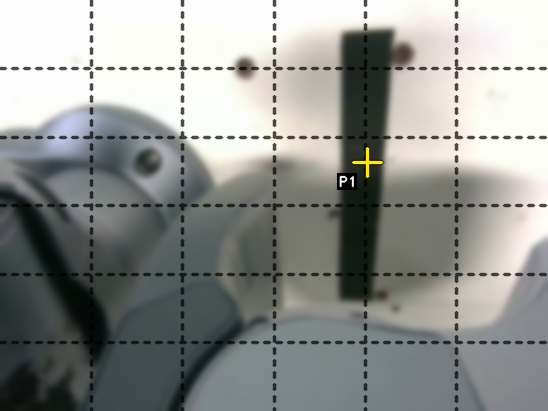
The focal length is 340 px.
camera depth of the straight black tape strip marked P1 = 16 centimetres
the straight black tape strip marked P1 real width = 2 centimetres
